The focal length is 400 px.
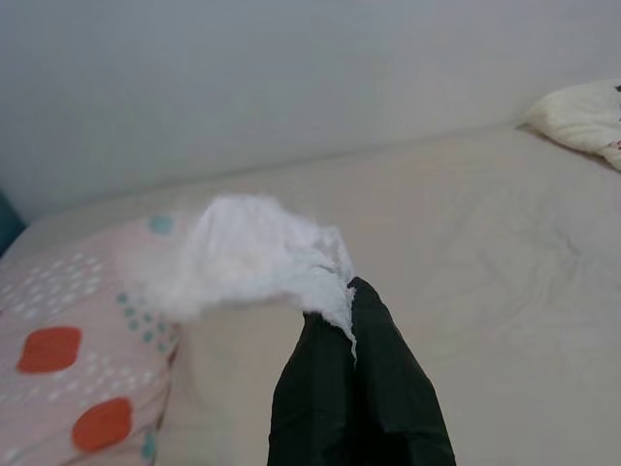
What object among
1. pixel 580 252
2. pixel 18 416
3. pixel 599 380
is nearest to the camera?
pixel 18 416

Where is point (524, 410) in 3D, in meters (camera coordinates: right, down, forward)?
(0.240, 0.203, 0.450)

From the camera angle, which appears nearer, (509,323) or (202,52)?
(509,323)

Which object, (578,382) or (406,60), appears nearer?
(578,382)

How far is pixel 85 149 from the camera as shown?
2.846 ft

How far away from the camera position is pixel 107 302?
1.563 feet

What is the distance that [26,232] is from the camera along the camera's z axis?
0.857 m

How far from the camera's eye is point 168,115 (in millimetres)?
862

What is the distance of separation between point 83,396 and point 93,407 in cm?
1.5

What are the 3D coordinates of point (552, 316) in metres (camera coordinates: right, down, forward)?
(0.328, 0.115, 0.543)

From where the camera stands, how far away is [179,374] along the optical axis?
1.761 feet

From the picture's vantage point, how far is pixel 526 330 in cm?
53.0

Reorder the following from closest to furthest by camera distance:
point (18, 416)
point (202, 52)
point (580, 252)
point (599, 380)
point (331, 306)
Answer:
point (331, 306) → point (18, 416) → point (599, 380) → point (580, 252) → point (202, 52)

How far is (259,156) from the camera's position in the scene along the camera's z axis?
3.101 ft

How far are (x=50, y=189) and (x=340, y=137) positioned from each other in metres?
0.675

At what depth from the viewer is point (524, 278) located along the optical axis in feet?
1.974

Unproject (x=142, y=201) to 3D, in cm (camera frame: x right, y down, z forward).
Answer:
(-38.9, -6.9, 90.2)

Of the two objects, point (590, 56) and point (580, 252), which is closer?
point (580, 252)

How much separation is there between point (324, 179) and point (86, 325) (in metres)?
0.571

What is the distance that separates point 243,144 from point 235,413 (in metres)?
0.612

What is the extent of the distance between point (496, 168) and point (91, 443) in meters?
0.845

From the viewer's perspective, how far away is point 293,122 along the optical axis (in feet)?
2.995

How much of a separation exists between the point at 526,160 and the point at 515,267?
359 millimetres
